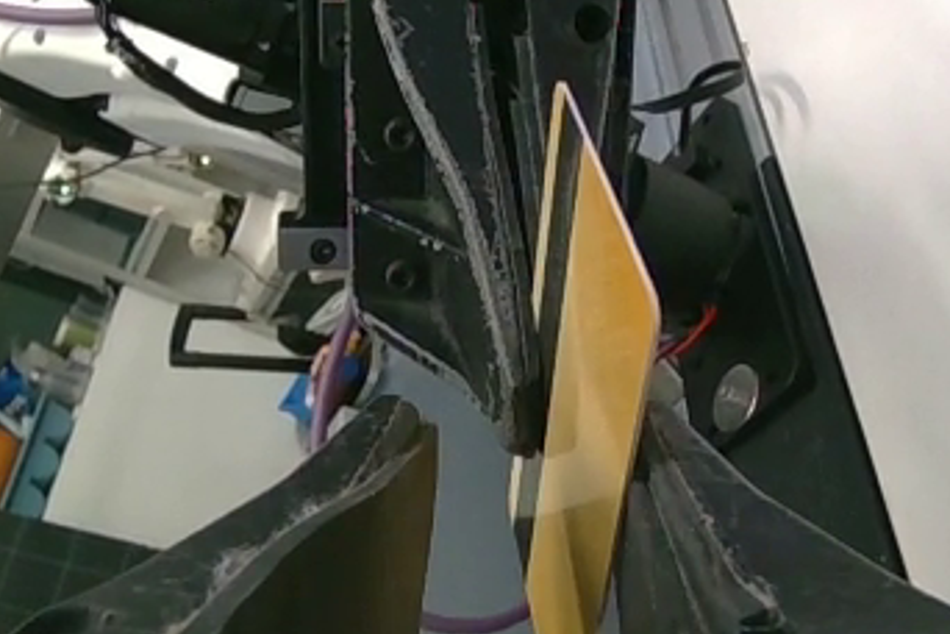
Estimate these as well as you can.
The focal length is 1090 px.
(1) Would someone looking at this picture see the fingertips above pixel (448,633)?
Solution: yes
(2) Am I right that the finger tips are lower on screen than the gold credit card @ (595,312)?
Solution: yes
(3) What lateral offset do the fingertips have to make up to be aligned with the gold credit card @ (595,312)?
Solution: right 1.0 cm
